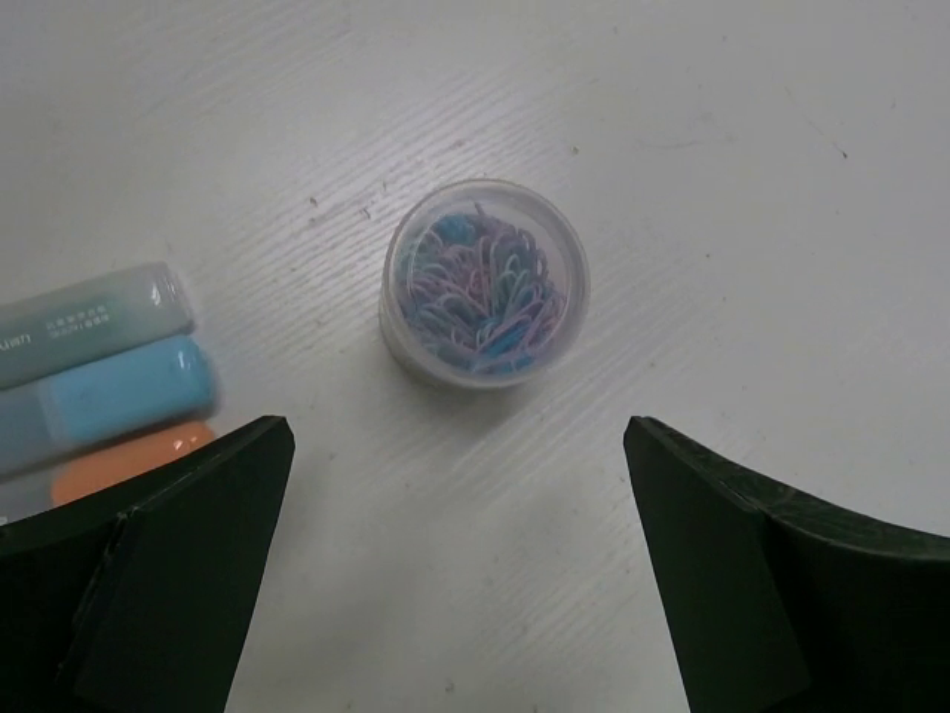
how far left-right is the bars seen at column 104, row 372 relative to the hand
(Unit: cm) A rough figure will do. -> left: 11 centimeters
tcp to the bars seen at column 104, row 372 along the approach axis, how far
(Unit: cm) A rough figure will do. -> approx. 3 centimeters
